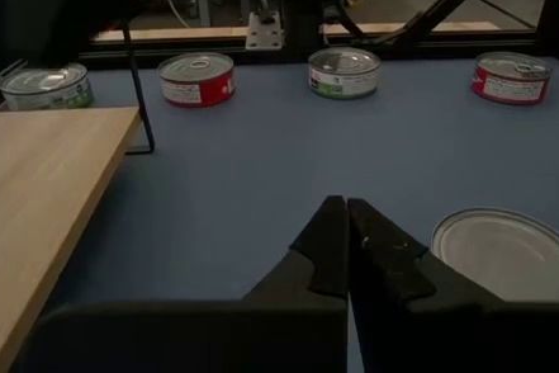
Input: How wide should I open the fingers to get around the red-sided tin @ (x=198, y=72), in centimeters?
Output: About 7.6 cm.
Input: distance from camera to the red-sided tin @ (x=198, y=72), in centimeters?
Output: That's 45.4 cm.
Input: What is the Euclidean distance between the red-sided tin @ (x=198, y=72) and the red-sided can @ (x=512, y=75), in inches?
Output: About 13.7 in apart.
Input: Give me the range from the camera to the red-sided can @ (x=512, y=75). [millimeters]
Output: The red-sided can @ (x=512, y=75) sits about 453 mm away.
